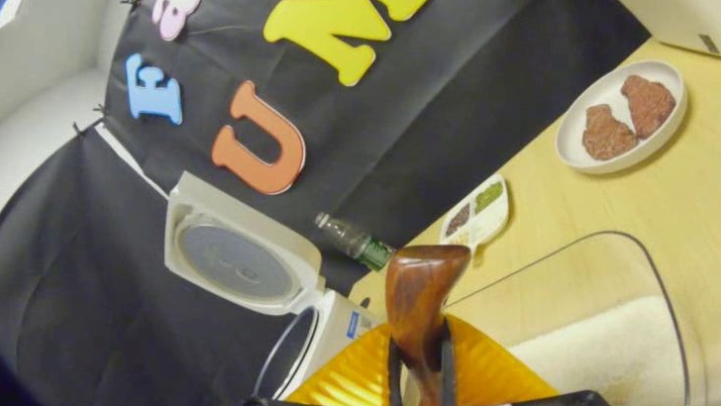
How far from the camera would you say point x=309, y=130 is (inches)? The camera is 30.2 in from point x=309, y=130.
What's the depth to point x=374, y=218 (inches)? I'd estimate 32.0 in.
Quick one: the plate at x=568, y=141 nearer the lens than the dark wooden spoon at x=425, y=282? No
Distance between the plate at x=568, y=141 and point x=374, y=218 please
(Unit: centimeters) Close to 52.8 cm.
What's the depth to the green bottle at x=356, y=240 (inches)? Roughly 23.3 in from the viewpoint.
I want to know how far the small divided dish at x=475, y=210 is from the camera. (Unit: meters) The small divided dish at x=475, y=210 sits about 0.518 m away.
